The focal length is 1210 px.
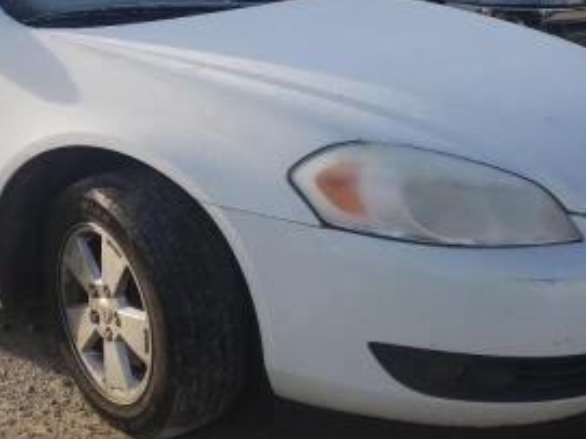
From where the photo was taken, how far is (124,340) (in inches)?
126

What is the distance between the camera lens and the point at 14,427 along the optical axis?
3.34 meters

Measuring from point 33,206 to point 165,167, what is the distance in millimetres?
586

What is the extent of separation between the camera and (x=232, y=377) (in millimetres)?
3041

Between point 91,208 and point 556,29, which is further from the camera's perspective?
point 556,29

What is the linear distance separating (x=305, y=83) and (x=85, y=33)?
2.21 feet

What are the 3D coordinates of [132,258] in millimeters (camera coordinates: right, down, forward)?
(-402, 99, 3030)

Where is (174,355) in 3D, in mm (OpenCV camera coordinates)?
(-294, 335, 3004)

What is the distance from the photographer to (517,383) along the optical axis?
287 cm

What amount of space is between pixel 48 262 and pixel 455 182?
3.86 feet

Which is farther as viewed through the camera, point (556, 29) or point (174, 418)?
point (556, 29)

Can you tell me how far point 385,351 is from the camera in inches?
112

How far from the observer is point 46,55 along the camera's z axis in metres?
3.23

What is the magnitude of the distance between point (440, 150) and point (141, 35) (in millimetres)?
934

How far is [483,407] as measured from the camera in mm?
2892

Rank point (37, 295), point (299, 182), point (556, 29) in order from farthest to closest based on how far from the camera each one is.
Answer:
point (556, 29) > point (37, 295) > point (299, 182)

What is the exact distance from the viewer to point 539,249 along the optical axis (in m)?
2.82

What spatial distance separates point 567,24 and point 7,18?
476cm

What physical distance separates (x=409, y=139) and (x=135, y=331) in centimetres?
88

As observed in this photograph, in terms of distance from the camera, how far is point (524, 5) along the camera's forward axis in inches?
280

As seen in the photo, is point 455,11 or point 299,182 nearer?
point 299,182

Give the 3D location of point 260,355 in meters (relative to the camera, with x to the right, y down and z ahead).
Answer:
(-0.08, 0.34, 3.08)

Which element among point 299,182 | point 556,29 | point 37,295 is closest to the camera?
point 299,182
